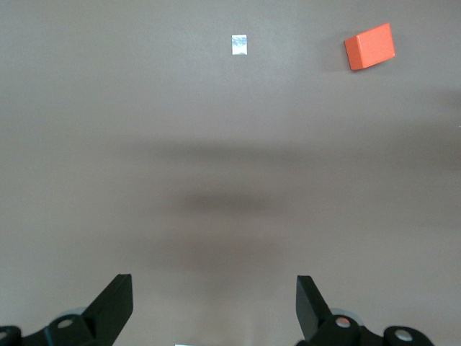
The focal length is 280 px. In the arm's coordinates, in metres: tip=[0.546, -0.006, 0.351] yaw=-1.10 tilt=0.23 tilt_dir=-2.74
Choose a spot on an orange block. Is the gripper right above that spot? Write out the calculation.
Orange block: pixel (369, 47)
Spot straight below the gripper: (229, 148)
Offset right in the image: about 0.211 m
Offset up in the image: about 0.161 m
Image right, in the arm's axes = (cos(yaw), sin(yaw)) = (cos(-1.10), sin(-1.10)) = (0.454, -0.891)
Image up, in the arm's axes = (-sin(yaw), cos(yaw)) = (0.891, 0.454)
Move = offset right * image right + offset up * image up = 0.211 * (0.454, -0.891) + 0.161 * (0.891, 0.454) = (0.239, -0.115) m
New position = tip + move = (0.546, -0.006) + (0.239, -0.115) = (0.785, -0.121) m
Length of the move = sqrt(0.239^2 + (-0.115)^2) = 0.265 m
Lined up (within 0.02 m)? 0.265 >= 0.02, so no
